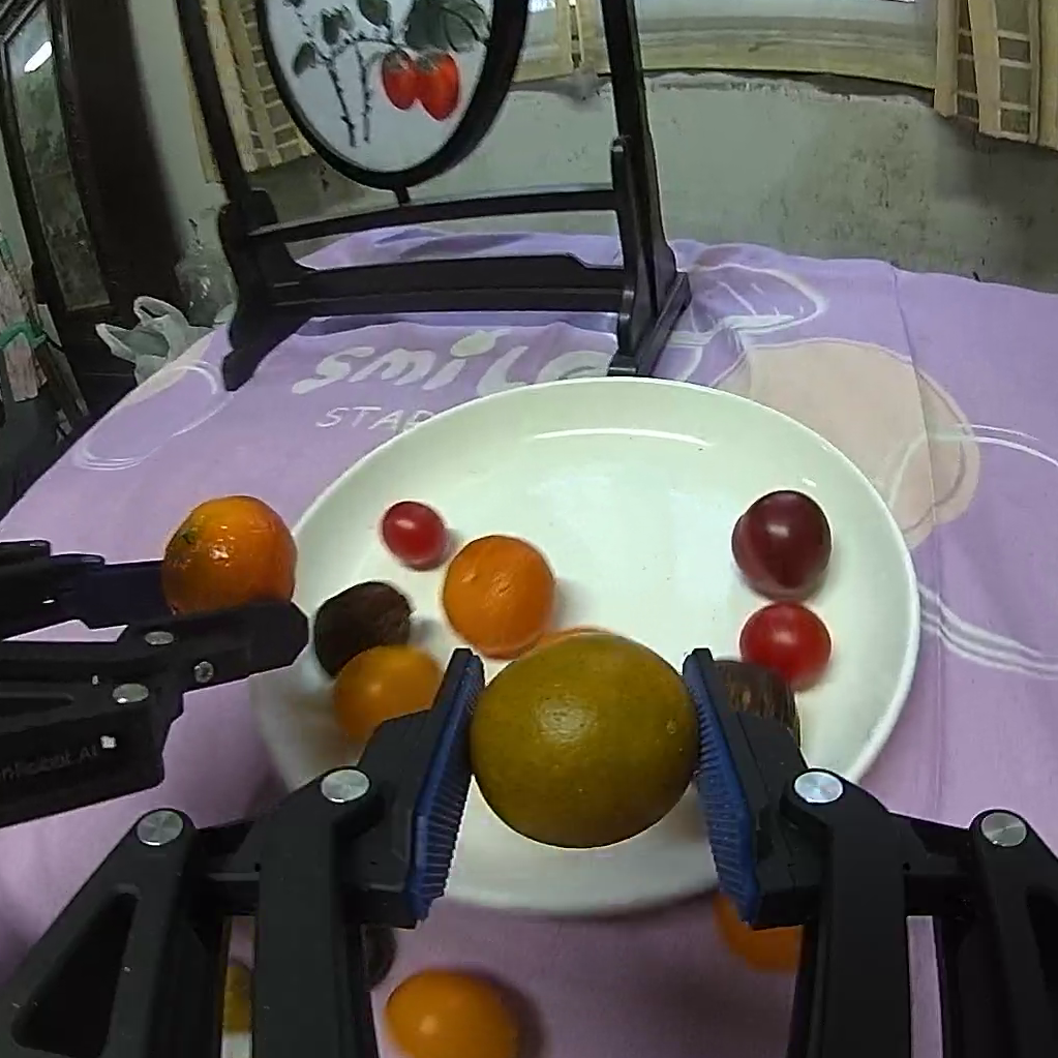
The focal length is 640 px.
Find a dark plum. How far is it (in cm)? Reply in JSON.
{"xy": [780, 543], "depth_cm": 22.4}
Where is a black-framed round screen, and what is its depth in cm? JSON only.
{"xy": [395, 8], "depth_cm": 28.3}
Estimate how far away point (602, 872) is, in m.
0.162
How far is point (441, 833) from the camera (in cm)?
7.7
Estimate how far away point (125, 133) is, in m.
1.016
